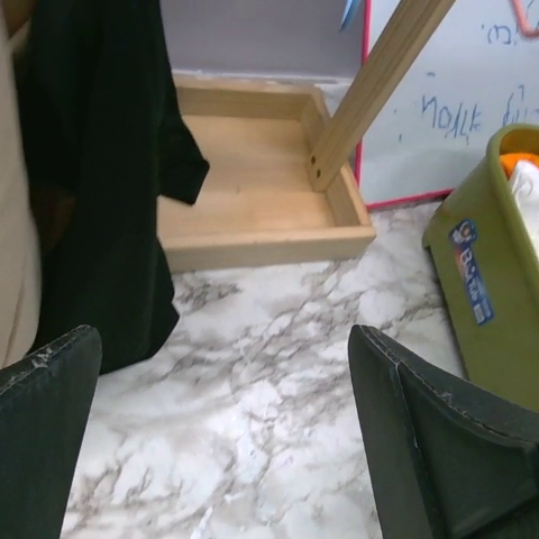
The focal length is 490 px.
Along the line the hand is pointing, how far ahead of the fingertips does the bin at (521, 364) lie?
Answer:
15 cm
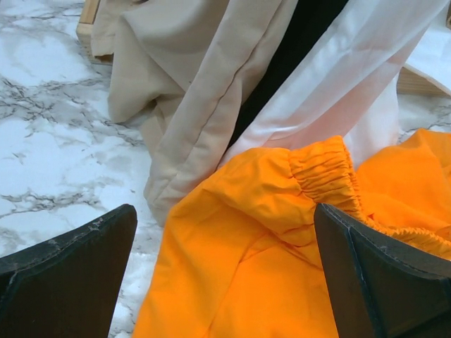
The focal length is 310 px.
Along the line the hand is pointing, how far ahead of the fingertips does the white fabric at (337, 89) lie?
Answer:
10 cm
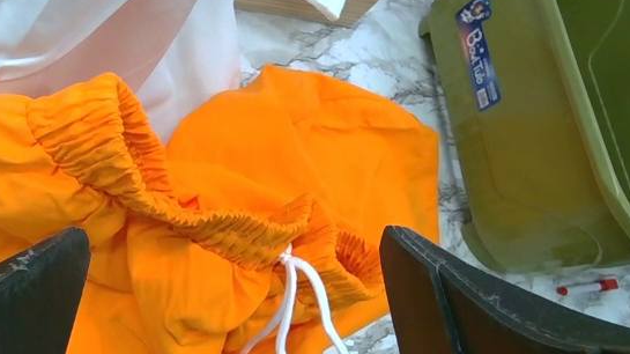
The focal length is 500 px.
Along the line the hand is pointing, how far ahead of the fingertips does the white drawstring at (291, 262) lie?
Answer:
6 cm
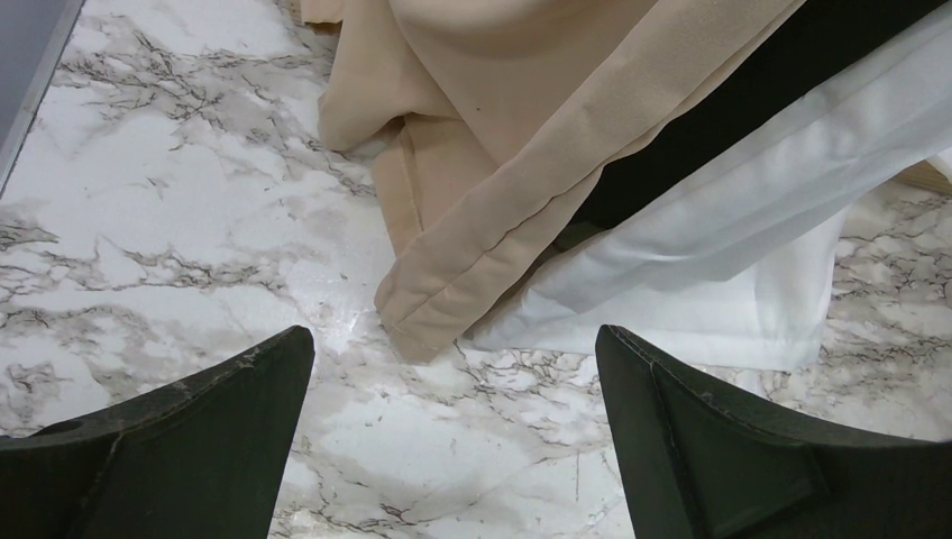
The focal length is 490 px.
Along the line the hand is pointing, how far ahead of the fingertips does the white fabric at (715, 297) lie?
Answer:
13 cm
